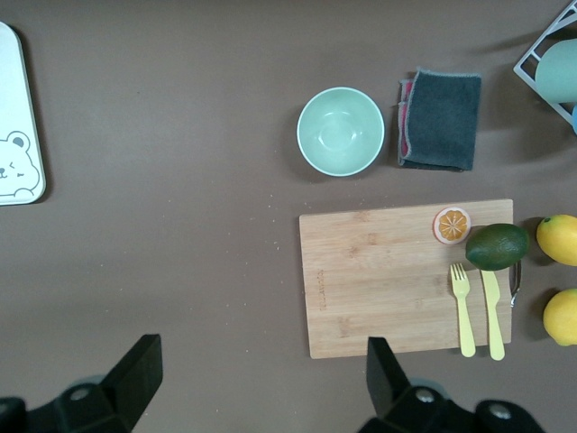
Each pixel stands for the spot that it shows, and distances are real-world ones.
Q: The spot at pixel (508, 208) is how far from the spot at pixel (416, 367)? Reply in plain English.
A: approx 29.4 centimetres
Q: How far does the spot at pixel (59, 53) lie from the point of view of this shot? Reply in plain English.
A: 51.4 centimetres, roughly.
Q: Find out if the spot at pixel (457, 87) is farther than 30 centimetres from the camera
Yes or no?
A: Yes.
Q: Distance between the spot at pixel (103, 155) and the spot at pixel (98, 160) please
Reply in plain English.
A: About 1.0 centimetres, straight-line.
Q: What's the as-the-crow-flies distance from the spot at pixel (486, 384) to the spot at pixel (457, 87)? Reply in plain English.
A: They're about 48.5 centimetres apart.
